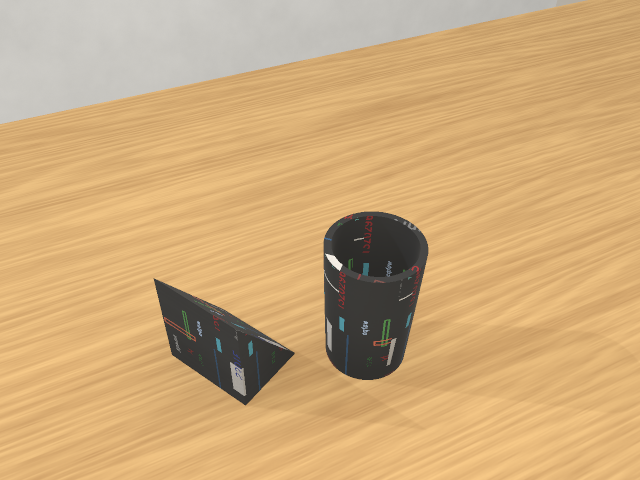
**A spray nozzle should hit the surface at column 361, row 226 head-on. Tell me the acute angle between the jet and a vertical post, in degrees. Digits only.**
88

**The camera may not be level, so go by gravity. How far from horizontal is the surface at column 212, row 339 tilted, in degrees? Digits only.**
90

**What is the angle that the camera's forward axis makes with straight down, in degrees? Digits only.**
48

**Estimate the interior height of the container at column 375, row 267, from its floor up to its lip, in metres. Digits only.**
0.06

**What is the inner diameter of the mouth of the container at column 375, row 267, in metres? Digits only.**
0.03

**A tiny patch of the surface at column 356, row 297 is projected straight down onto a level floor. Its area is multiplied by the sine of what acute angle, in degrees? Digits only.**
2

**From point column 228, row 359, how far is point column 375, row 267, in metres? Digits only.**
0.07

